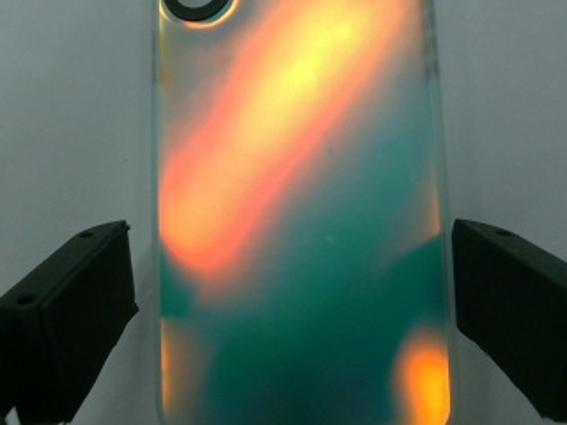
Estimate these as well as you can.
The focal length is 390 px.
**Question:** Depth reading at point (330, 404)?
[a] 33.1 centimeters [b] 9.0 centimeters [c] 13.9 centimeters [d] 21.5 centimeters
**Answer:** [b]

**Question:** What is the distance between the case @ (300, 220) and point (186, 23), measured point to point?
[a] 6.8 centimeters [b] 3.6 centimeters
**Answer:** [a]

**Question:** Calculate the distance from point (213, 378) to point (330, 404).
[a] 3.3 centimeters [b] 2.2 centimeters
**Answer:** [a]

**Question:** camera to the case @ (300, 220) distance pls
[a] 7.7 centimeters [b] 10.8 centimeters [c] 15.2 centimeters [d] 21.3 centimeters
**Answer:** [b]

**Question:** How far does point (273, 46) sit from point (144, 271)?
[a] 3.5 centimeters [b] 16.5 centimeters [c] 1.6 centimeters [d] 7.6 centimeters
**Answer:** [d]

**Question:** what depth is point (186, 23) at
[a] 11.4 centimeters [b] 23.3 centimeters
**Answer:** [a]

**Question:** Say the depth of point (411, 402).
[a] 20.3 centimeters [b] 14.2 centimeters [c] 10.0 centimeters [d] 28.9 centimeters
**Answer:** [c]

